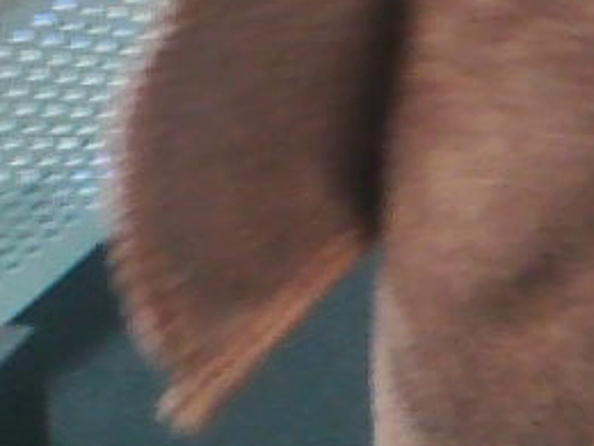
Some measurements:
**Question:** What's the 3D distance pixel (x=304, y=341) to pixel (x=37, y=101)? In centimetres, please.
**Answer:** 14.0

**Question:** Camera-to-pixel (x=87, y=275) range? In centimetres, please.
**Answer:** 49.8

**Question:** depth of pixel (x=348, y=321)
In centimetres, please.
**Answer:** 47.1

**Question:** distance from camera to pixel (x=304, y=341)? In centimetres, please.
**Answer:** 46.8

